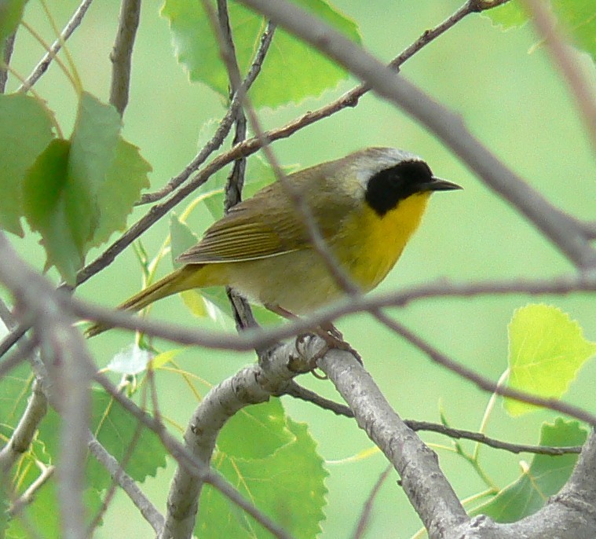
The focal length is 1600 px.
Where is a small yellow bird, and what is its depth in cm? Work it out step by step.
Pixel: (282, 239)
Endpoints: (87, 333), (458, 185)
Span in pixels = √((458 − 87)² + (333 − 185)²) = 399 px
Real span ≈ 11.5 cm
Distance from the camera = focal length × real span ÷ span in pixels = 1600 × 11.5 ÷ 399 = 46.1 cm
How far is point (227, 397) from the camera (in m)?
0.361
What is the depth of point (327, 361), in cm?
34.9
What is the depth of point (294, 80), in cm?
37.0
